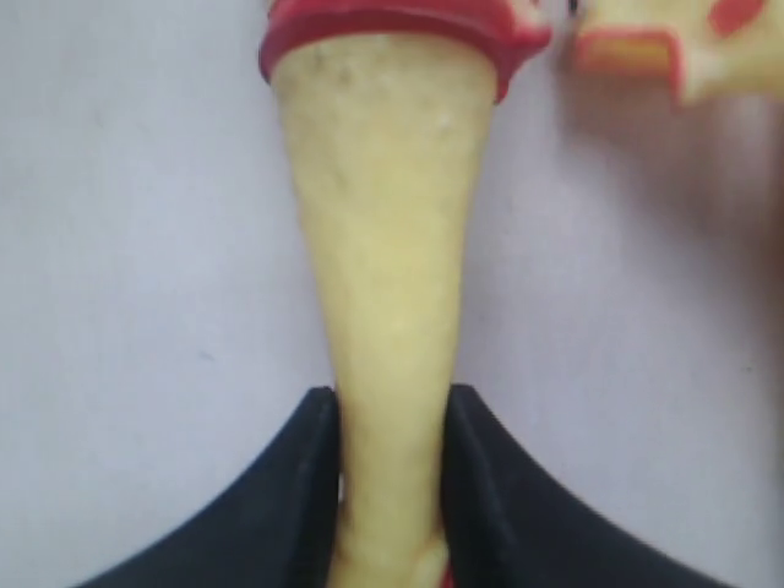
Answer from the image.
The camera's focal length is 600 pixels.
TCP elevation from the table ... 0.07 m
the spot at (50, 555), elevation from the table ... 0.00 m
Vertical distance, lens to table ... 0.19 m
